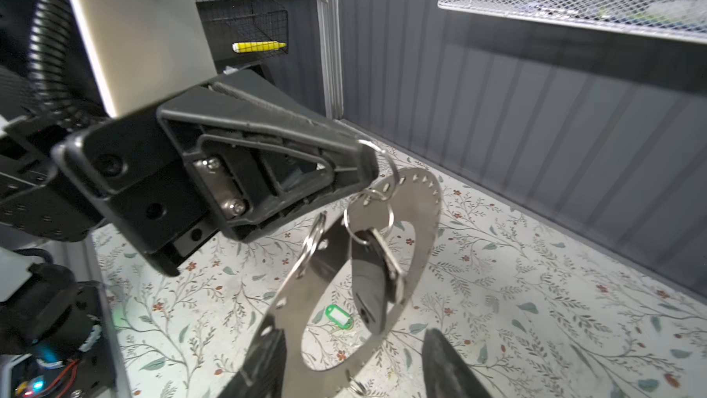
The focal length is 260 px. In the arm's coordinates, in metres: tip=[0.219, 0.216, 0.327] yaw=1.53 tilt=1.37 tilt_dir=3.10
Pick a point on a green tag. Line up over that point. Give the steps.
Green tag: at (338, 316)
Going straight down, the gripper lands: below the picture
Gap right in the picture: about -0.025 m
Gap up in the picture: about 0.175 m
Picture right, in the arm's axes = (cos(yaw), sin(yaw)) = (cos(1.53), sin(1.53)) = (0.041, 0.999)
Picture up, in the arm's axes = (-sin(yaw), cos(yaw)) = (-0.999, 0.041)
Move = gap right * picture right + gap up * picture up = -0.025 * (0.041, 0.999) + 0.175 * (-0.999, 0.041) = (-0.176, -0.018) m
Goal = tip + move = (0.219, 0.216) + (-0.176, -0.018) = (0.043, 0.198) m
Distance to move = sqrt((-0.176)^2 + (-0.018)^2) = 0.177 m
Already lined up (within 0.02 m)? 0.177 >= 0.02, so no
